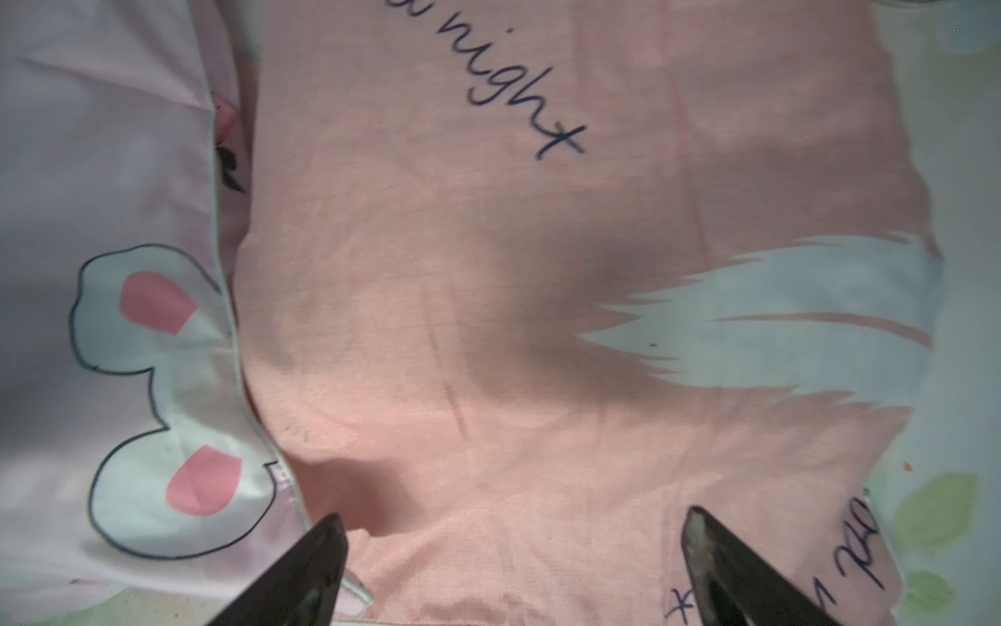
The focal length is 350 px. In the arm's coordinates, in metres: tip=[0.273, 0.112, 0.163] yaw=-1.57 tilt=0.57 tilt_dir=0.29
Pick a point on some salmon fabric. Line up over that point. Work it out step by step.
Salmon fabric: pixel (488, 325)
Where the gripper would land: (530, 445)
Offset right in the picture ≈ -0.017 m
Offset up in the picture ≈ 0.052 m
Picture right, in the arm's axes = (cos(yaw), sin(yaw)) = (cos(-1.57), sin(-1.57)) = (0.001, -1.000)
Picture up, in the arm's axes = (-sin(yaw), cos(yaw)) = (1.000, 0.001)
Move = offset right × picture right + offset up × picture up = -0.017 × (0.001, -1.000) + 0.052 × (1.000, 0.001) = (0.052, 0.017) m
Target = tip + move = (0.273, 0.112) + (0.052, 0.017) = (0.325, 0.129) m
Distance to move = √(0.052² + 0.017²) = 0.055 m
Lined up before the move (within 0.02 m)? 0.055 ≥ 0.02, so no
